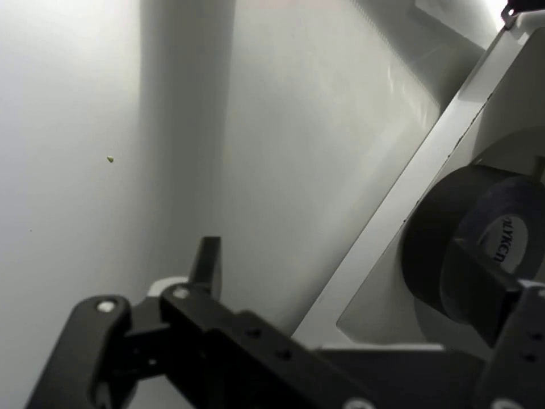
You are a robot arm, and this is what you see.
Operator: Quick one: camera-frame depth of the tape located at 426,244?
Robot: 15.2 inches
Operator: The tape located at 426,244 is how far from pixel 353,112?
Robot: 5.6 inches
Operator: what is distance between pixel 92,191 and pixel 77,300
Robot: 3.7 inches
